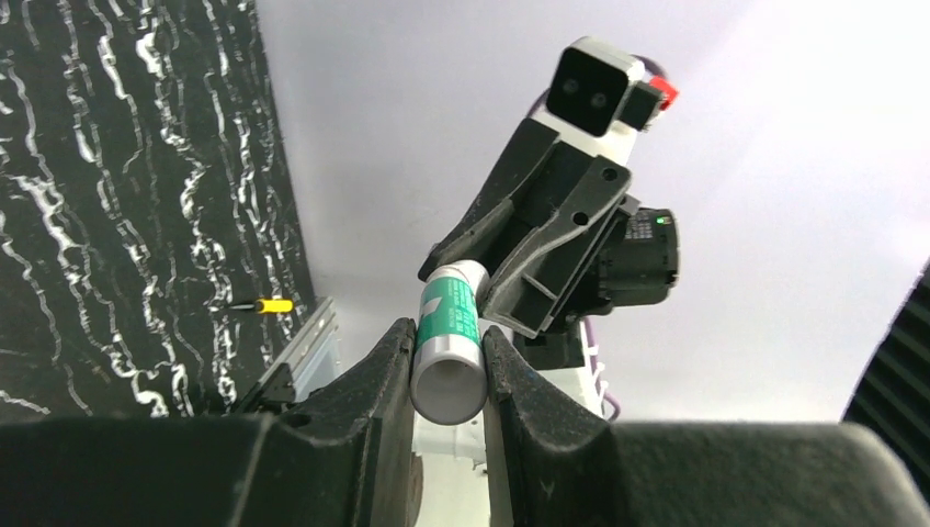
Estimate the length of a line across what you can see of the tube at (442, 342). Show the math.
Actual size ≈ 1.6 cm
Edge pixels: (416, 342), (479, 343)
Size in pixels = √((479 - 416)² + (343 - 342)²) = 63 px
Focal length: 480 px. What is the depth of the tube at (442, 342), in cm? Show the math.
Distance = focal length × actual size / size in pixels = 480 × 1.6 / 63 = 12.2 cm
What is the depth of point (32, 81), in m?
0.355
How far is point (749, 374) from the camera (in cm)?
82.0
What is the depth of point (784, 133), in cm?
64.6
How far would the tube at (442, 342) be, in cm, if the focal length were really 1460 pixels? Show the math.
Distance = focal length × actual size / size in pixels = 1460 × 1.6 / 63 = 37.1 cm
